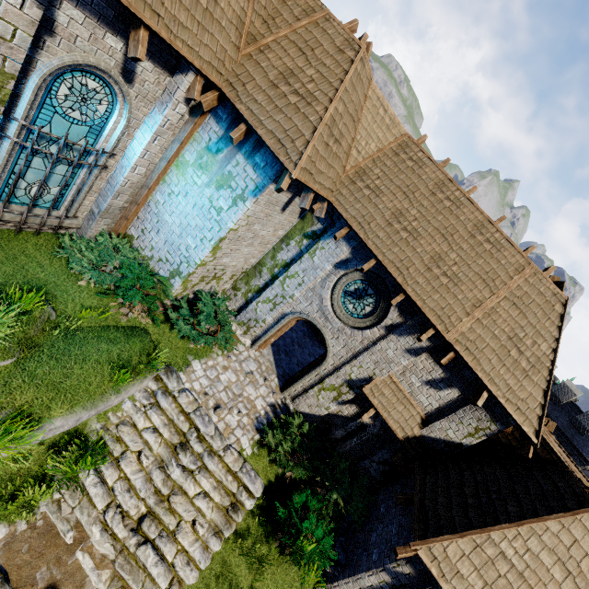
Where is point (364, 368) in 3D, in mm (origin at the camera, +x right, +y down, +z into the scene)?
(2322, 2443, 9711)

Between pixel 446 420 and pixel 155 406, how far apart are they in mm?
8465

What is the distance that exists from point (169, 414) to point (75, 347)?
2.93m

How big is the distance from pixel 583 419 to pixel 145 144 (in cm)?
3437

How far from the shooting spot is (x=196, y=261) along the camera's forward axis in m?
8.56

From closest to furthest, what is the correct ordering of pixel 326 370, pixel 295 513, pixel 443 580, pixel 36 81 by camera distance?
1. pixel 36 81
2. pixel 443 580
3. pixel 295 513
4. pixel 326 370

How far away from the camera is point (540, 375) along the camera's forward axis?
8.21m

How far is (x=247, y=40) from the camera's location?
7434mm

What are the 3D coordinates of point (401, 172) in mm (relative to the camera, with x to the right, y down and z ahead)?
(3533, -4018, 9703)

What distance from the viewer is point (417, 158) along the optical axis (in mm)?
9875

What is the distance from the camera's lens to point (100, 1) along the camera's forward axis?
5.07 meters

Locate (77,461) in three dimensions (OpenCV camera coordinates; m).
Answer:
(-4.67, 3.60, 6.34)

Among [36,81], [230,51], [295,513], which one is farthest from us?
[295,513]

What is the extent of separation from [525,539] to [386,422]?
378 centimetres

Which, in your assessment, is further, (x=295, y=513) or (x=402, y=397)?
(x=402, y=397)

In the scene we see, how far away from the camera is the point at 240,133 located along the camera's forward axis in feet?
23.0

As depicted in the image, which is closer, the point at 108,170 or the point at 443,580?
the point at 443,580

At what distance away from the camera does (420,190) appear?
377 inches

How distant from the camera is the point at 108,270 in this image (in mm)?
8836

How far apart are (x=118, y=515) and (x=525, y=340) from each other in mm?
11467

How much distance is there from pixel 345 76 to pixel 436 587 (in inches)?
476

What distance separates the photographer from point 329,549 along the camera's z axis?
26.1ft

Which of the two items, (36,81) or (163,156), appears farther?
(163,156)
